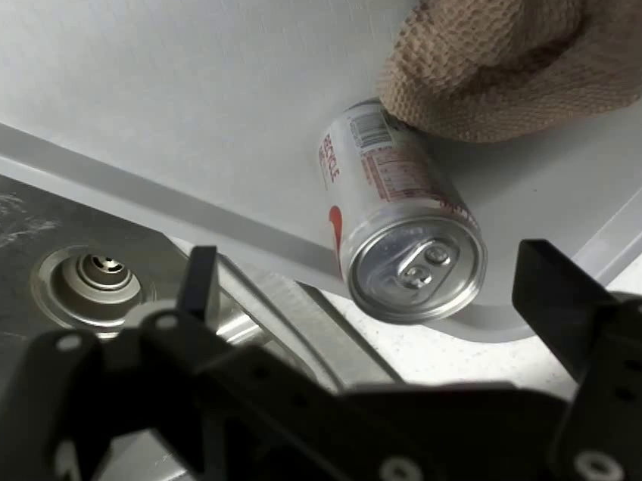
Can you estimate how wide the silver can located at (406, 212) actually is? Just about 0.051 meters.
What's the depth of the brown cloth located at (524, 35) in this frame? 0.226 meters.
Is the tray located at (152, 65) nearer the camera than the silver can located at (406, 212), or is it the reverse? It's the silver can.
